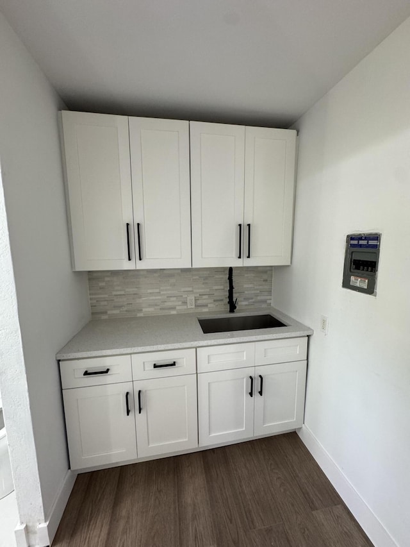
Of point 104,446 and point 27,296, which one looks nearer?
point 27,296

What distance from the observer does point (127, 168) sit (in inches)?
59.5

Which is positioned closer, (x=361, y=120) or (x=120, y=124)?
(x=361, y=120)

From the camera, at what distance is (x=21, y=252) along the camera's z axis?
999mm

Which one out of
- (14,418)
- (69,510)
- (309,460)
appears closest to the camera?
(14,418)

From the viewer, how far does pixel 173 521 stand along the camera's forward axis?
121 centimetres

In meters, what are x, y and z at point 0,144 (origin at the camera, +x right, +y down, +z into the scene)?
(-0.82, -0.52, 0.90)

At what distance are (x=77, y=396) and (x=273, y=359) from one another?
1.31m

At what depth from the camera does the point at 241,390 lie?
159cm

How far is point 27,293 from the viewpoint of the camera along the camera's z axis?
1.03 meters

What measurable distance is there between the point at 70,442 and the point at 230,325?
1372 millimetres

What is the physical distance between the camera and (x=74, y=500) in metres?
1.33

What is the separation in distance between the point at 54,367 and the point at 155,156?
147cm

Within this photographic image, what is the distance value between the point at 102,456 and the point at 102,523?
1.01 ft

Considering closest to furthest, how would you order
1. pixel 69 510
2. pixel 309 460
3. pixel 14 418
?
1. pixel 14 418
2. pixel 69 510
3. pixel 309 460

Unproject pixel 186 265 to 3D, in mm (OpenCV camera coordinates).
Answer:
(-138, -58, 1681)

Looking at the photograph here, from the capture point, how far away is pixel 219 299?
82.8 inches

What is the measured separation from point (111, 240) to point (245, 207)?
1019 mm

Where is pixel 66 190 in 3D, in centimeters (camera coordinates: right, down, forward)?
(-92, -55, 148)

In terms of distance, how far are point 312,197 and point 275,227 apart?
336mm

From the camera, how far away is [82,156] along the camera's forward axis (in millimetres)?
1459

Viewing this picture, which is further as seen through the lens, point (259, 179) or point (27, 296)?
point (259, 179)

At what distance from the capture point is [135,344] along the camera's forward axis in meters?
1.41
